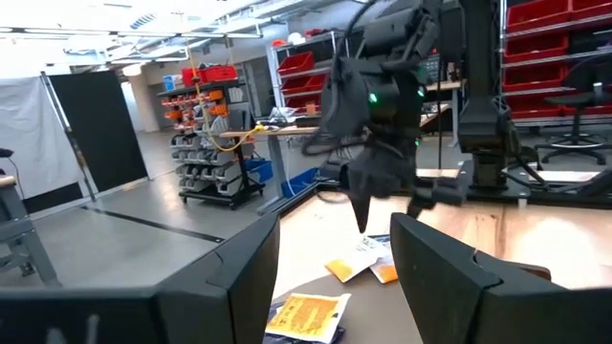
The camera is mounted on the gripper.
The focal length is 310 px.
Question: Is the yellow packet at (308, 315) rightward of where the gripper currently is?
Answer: No

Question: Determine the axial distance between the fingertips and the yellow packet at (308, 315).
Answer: 166 millimetres

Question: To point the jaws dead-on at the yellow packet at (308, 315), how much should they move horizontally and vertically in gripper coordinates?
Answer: Left: 11 millimetres, then down: 203 millimetres

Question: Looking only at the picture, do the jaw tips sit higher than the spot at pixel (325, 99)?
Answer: No

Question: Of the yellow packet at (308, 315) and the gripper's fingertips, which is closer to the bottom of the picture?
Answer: The yellow packet at (308, 315)

